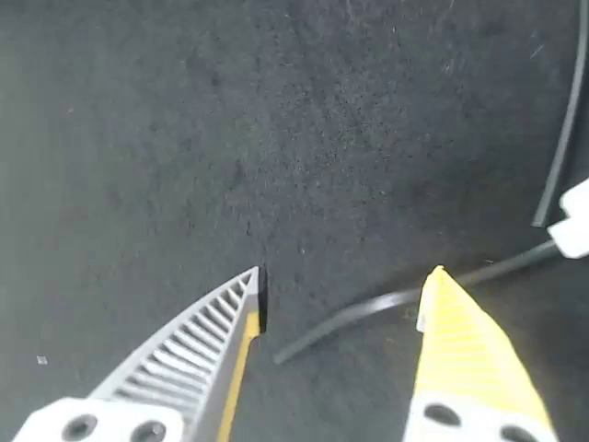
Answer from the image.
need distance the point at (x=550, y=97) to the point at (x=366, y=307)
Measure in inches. My estimate is 4.0 inches.
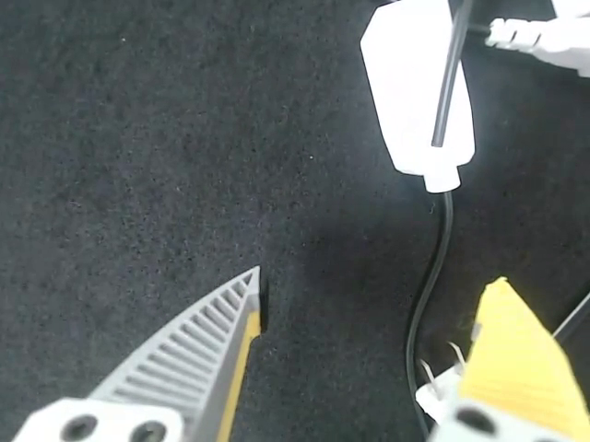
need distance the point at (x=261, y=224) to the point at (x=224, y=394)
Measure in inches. My estimate is 2.8 inches.
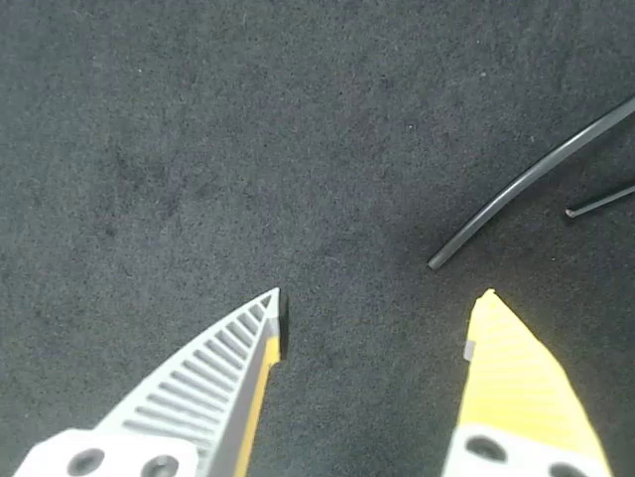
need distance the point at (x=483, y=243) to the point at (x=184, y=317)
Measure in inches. My estimate is 5.1 inches.
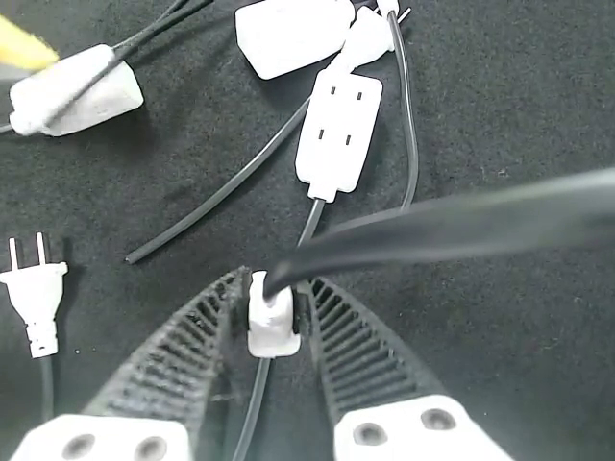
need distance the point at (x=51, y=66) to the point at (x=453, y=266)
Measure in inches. My estimate is 7.5 inches.
